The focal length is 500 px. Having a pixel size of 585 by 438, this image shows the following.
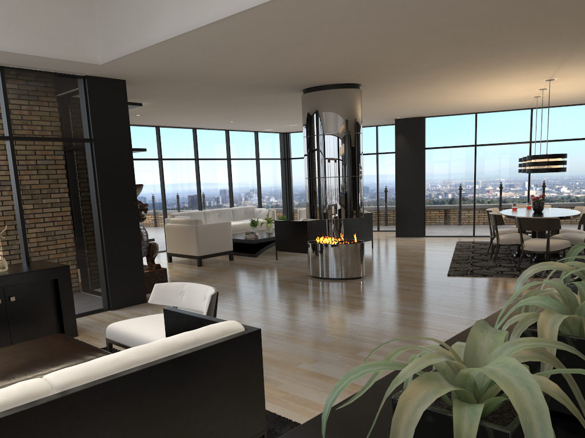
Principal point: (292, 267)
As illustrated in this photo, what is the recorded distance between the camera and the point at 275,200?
13.8m

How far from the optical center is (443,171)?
37.7ft

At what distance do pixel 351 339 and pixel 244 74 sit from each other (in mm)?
3444

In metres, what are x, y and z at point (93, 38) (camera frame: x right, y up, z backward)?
(-2.03, 2.33, -5.13)

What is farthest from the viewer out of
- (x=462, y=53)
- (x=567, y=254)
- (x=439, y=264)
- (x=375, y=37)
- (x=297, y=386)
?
(x=439, y=264)

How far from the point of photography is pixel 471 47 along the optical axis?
5.15 meters

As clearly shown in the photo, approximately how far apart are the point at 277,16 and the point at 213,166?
846 centimetres

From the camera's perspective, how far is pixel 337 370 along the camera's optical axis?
3.93 metres

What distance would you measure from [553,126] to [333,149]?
243 inches

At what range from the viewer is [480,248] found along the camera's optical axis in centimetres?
959

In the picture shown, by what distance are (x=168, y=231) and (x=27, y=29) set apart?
5087mm

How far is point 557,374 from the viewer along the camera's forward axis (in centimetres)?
86

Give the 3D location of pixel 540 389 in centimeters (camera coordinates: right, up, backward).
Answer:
(25, -13, -52)

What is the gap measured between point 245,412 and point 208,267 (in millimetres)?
6603

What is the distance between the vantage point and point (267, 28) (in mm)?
4198

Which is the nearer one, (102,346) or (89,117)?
(102,346)

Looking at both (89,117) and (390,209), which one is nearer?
(89,117)

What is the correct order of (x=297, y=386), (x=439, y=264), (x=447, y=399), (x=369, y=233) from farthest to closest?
(x=369, y=233)
(x=439, y=264)
(x=297, y=386)
(x=447, y=399)

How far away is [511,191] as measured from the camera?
11052 mm

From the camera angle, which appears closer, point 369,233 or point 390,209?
point 369,233

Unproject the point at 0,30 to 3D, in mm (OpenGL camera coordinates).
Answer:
(-2614, 2121, -4511)

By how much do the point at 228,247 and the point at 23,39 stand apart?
5290mm

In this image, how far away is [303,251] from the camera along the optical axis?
8.94 metres
